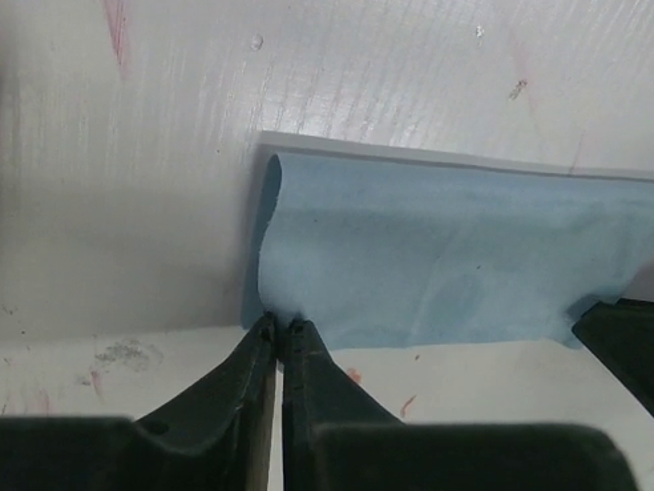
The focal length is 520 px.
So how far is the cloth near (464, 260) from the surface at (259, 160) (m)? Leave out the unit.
0.074
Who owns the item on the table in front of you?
I can't tell who owns it from a photo.
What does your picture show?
A folded light blue cloth lies on a scuffed white surface, with dark gripper fingers at its near edge.
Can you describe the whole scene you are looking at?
I'm looking down at a white surface marked with reddish scuffs and dark smudges. A plain light blue cloth lies folded on it, reaching the right side of the view. My dark gripper fingers are at its lower left corner, and another dark, angular object touches the cloth at the right.
